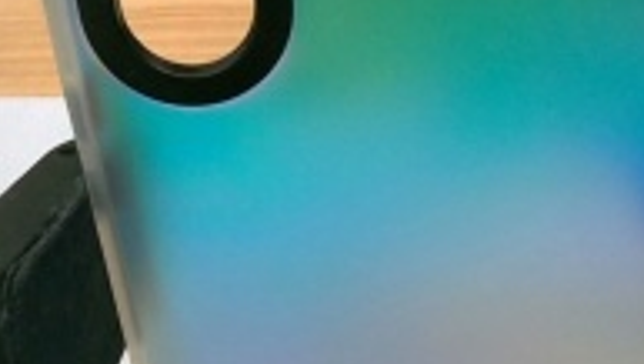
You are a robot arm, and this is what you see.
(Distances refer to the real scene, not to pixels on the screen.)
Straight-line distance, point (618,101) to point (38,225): 56 millimetres.
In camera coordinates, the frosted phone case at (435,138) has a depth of 66 millimetres.
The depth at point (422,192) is 69 millimetres.
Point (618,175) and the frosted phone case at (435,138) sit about 19 millimetres from each other.
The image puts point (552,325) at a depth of 79 millimetres.
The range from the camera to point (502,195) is 70 millimetres.
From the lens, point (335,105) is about 63 millimetres away.
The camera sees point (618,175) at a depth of 69 millimetres.
